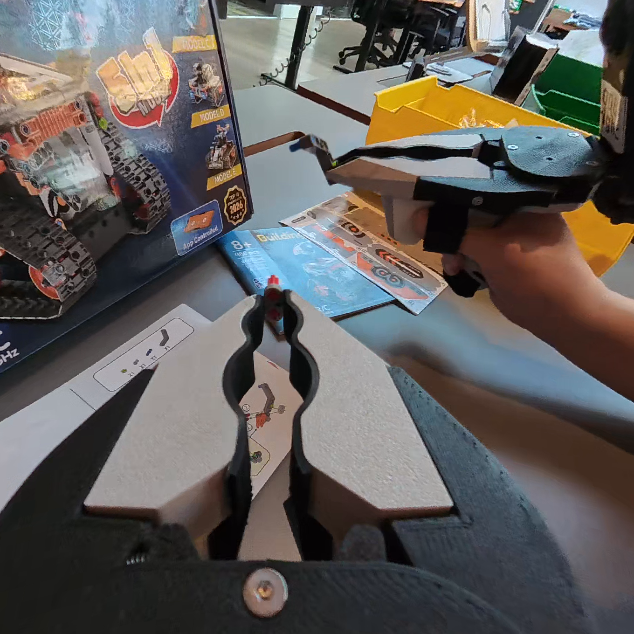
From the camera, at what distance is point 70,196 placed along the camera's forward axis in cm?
19.2

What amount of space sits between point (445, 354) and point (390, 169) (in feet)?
0.504

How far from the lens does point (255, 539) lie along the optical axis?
17.9 centimetres

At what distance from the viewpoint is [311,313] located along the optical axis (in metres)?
0.119

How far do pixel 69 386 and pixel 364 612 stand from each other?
215 millimetres

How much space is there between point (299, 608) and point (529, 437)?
0.281 m

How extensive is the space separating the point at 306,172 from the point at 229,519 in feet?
1.405

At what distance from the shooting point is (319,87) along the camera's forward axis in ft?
2.705

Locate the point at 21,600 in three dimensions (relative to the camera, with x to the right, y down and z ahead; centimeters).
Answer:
(-4.2, 4.0, 4.7)

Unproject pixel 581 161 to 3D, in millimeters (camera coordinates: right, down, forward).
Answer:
(148, -88, 237)

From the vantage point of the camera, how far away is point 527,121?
54.7cm

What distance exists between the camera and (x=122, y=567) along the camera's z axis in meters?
0.052

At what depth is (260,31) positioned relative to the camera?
432.8 cm

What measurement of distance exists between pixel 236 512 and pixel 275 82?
143.71 inches

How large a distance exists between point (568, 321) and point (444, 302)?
0.350 ft

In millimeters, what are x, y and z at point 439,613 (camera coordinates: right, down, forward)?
(15, 38, 49)

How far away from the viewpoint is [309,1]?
7.851 ft

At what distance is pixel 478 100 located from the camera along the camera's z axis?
0.558m
